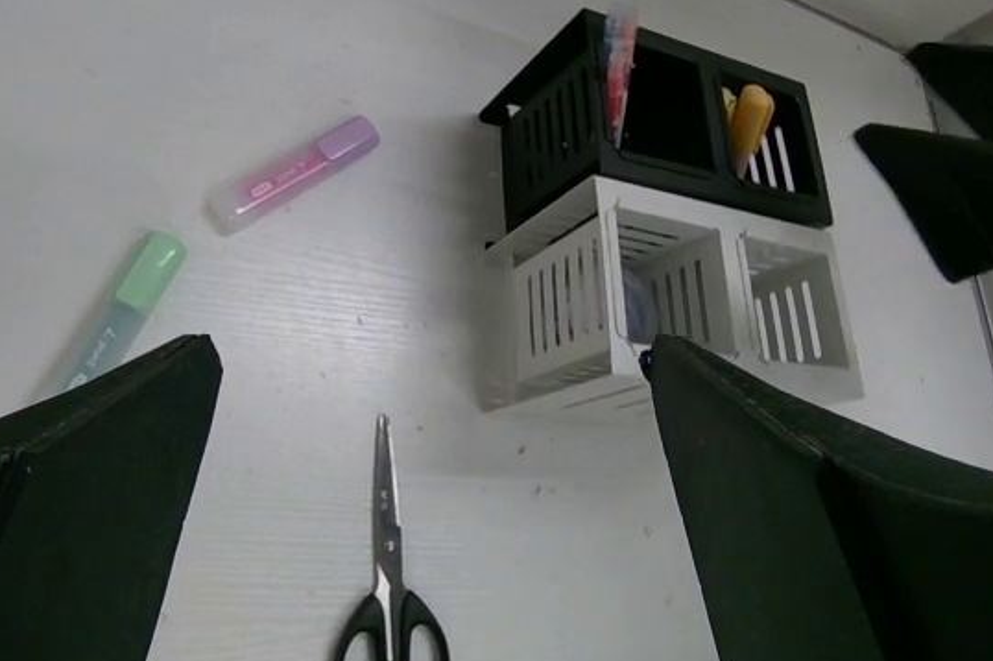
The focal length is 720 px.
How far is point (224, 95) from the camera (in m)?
0.436
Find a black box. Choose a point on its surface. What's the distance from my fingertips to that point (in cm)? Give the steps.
Where the fingertips would meet: pixel (432, 349), depth ≈ 14.9 cm
Black box: pixel (549, 113), depth ≈ 45.6 cm
Ahead = object depth - fingertip depth = 45.6 - 14.9 = 30.7 cm
Right of the fingertips ≈ 6.1 cm
Down from the fingertips ≈ -11.5 cm
Total distance = sqrt(ahead^2 + right^2 + down^2) = sqrt(30.7^2 + 6.1^2 + (-11.5)^2) = 33.3 cm
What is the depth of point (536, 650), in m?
0.420
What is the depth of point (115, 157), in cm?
39.5
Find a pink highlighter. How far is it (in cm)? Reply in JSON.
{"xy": [244, 200], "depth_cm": 41.0}
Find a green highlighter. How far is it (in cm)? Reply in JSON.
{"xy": [106, 342], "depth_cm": 35.4}
